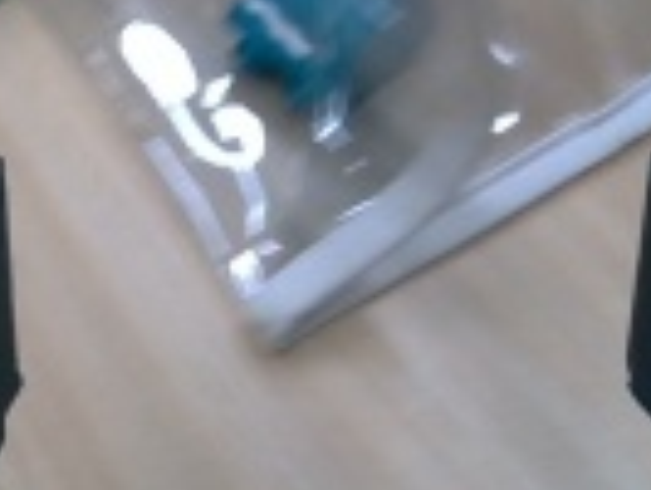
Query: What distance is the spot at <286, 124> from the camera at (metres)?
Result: 0.237 m
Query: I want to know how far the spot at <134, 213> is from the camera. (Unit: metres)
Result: 0.219 m
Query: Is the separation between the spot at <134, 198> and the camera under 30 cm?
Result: Yes
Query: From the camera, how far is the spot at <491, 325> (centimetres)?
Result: 21.6 cm
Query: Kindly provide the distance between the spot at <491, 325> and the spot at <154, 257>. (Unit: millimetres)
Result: 68 mm
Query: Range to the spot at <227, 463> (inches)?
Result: 7.6 in
